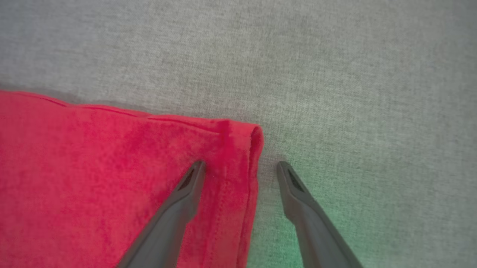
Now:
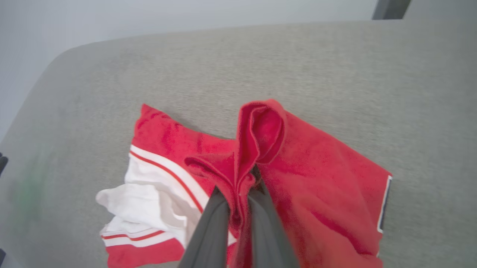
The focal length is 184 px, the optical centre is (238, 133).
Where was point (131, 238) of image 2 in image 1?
out of view
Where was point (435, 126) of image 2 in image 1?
[376, 197]
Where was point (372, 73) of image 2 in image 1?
[291, 73]
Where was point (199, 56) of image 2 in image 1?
out of view
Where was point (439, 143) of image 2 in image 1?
[376, 232]
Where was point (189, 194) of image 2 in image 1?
out of view
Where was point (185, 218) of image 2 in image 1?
out of view
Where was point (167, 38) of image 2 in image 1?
out of view
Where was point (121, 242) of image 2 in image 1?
out of view
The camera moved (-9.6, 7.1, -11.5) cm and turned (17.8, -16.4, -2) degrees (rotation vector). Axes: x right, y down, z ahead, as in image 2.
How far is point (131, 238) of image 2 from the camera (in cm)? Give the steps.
Match in image 1: out of view, so can't triangulate
Depth by eye ≈ 19.4 cm
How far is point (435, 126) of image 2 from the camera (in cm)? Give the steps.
Match in image 1: (376, 197)
Lens distortion: too large to triangulate
Depth by eye ≈ 17.4 cm
